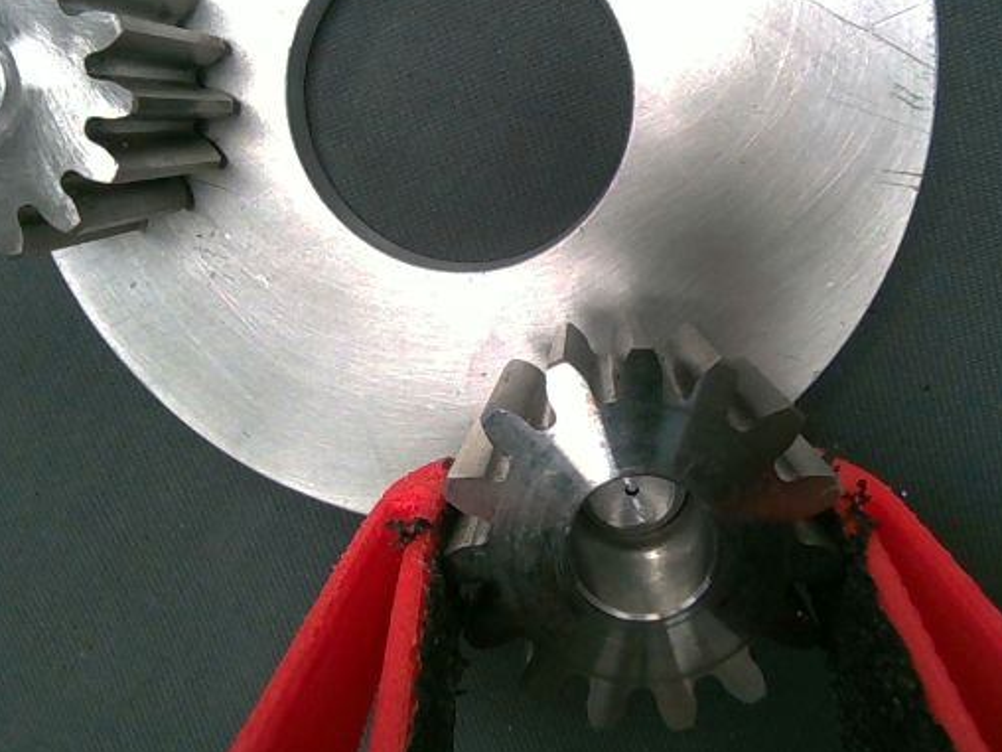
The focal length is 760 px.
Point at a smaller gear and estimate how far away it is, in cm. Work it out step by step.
Position in the image: (642, 492)
Endpoints: (482, 414), (806, 639)
Apparent span = √((806 − 482)² + (639 − 414)²) = 394 px
Actual span ≈ 4.3 cm
Distance from the camera = focal length × actual span / apparent span = 760 × 4.3 / 394 = 8.3 cm
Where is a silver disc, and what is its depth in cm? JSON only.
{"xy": [340, 364], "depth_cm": 11.9}
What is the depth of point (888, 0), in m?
0.106
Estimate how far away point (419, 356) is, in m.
0.119
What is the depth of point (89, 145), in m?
0.086
